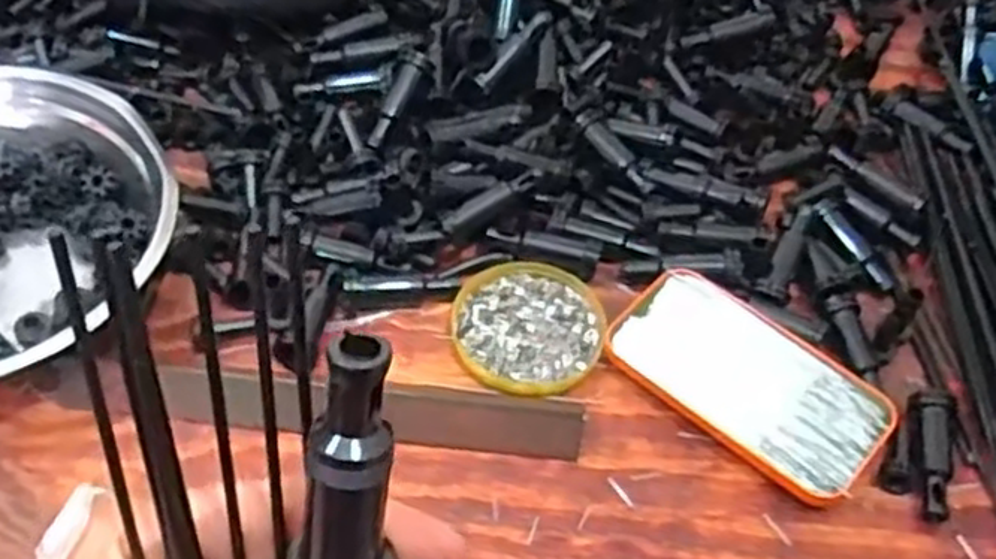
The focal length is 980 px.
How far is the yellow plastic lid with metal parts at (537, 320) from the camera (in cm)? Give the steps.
Endpoints: (448, 328), (607, 328)
True size ≈ 8.8 cm
Size in pixels = 607 - 448 = 159 px
Depth = focal length * true size / size in pixels = 980 * 8.8 / 159 = 54.2 cm
